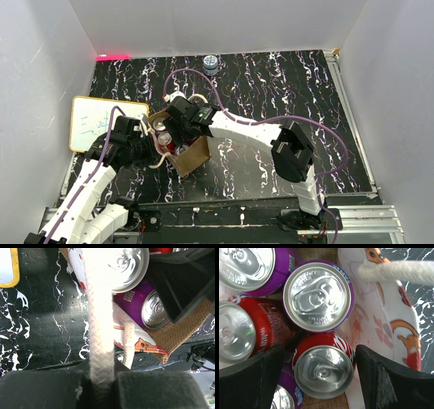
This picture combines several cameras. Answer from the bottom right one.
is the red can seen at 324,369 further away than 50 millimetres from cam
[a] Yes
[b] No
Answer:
[a] Yes
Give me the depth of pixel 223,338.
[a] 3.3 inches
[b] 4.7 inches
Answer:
[b] 4.7 inches
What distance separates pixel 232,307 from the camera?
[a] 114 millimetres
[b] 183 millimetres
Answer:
[a] 114 millimetres
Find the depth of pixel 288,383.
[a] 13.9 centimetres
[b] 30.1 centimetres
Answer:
[a] 13.9 centimetres
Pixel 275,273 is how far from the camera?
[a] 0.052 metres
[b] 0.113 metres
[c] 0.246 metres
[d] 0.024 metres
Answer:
[b] 0.113 metres
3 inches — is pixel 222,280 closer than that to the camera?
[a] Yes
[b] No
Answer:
[b] No
